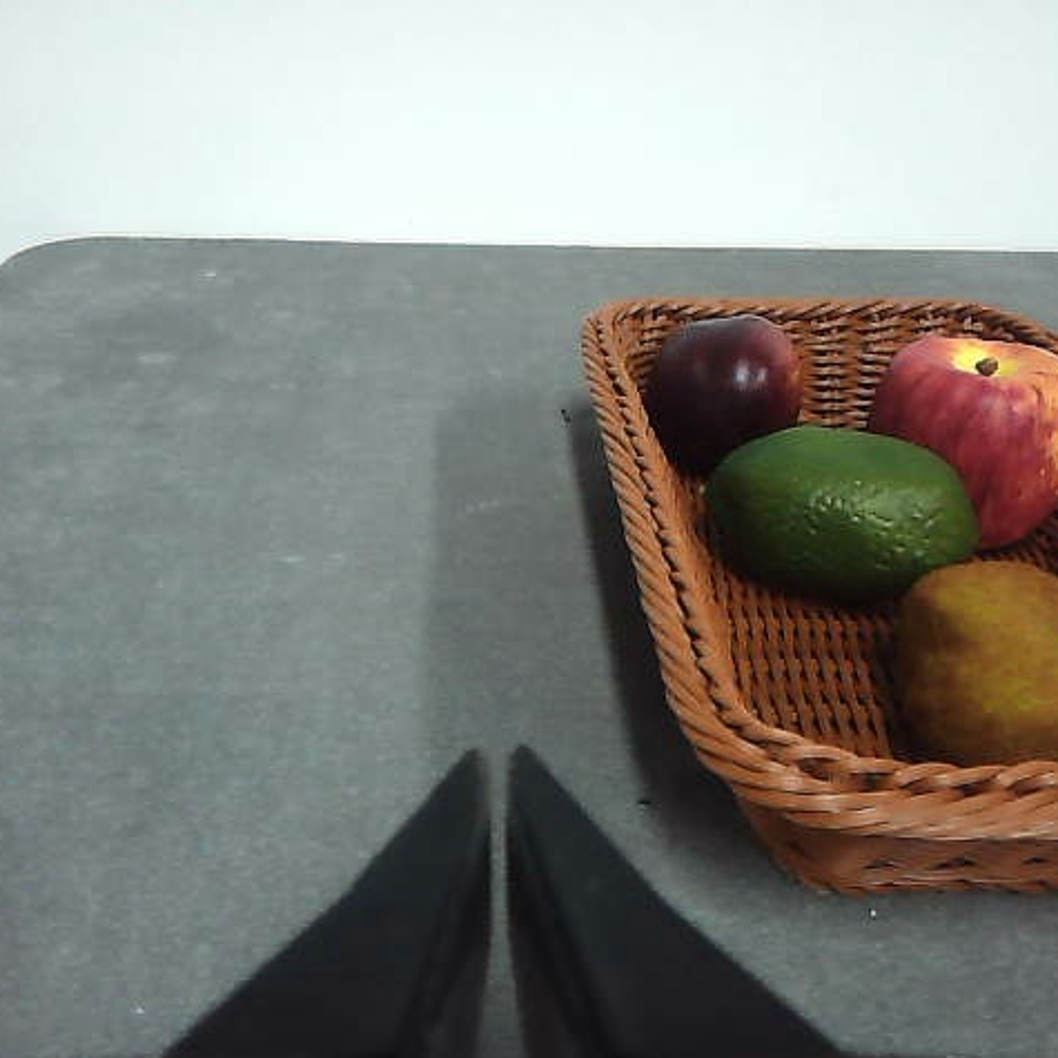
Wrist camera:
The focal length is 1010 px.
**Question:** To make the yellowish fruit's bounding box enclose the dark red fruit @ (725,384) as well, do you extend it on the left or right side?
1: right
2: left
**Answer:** 2

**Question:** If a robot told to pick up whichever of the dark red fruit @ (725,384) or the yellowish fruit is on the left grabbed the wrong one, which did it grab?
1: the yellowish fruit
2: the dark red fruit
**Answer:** 1

